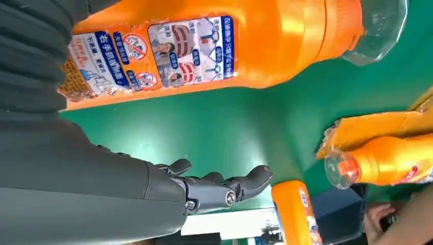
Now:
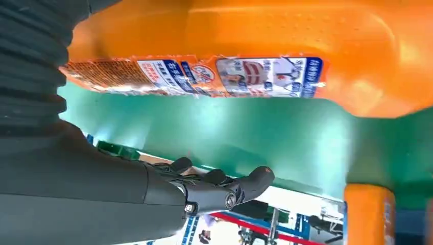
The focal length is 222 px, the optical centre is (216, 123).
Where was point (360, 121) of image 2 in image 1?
[253, 130]
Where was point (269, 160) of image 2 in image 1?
hidden
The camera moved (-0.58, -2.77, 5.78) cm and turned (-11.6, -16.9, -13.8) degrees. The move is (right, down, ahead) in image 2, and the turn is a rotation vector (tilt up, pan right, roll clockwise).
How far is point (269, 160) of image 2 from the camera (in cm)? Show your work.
Match in image 1: hidden, so can't triangulate
Estimated depth ≈ 44.4 cm
